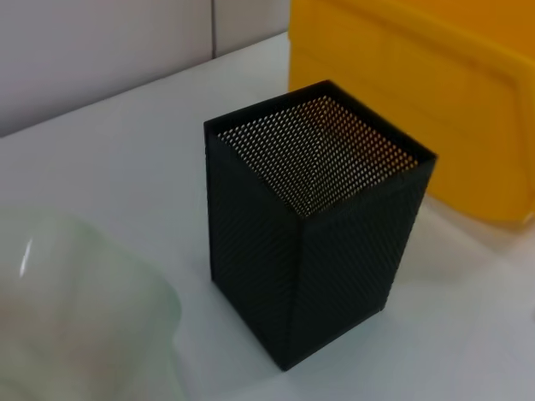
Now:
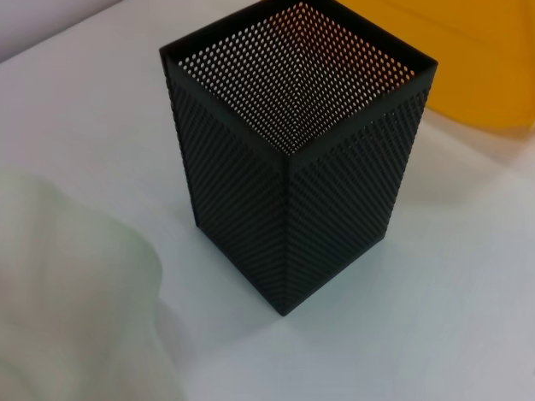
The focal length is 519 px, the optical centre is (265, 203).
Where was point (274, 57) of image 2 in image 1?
[298, 138]
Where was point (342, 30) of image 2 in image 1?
[358, 121]
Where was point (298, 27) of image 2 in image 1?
[321, 116]
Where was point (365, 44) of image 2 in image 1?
[377, 135]
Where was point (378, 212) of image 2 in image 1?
[379, 282]
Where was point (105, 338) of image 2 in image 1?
[119, 373]
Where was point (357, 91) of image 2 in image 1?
[368, 173]
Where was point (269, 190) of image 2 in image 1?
[284, 248]
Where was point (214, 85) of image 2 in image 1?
[244, 155]
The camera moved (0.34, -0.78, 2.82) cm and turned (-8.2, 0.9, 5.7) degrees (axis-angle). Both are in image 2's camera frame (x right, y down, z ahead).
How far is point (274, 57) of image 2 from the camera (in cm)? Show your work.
In image 1: (298, 138)
Lens distortion: small
Without the rotation = (298, 138) rotated by (8.2, -0.9, -5.7) degrees = (280, 58)
Shift in x = 280 − 274 = 6 px, too small to triangulate
Depth by eye ≈ 23.1 cm
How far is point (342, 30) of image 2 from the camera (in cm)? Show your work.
In image 1: (358, 121)
Lens distortion: small
Without the rotation = (358, 121) rotated by (8.2, -0.9, -5.7) degrees = (340, 34)
Shift in y = 34 − 30 = 4 px, too small to triangulate
Depth by eye ≈ 21.4 cm
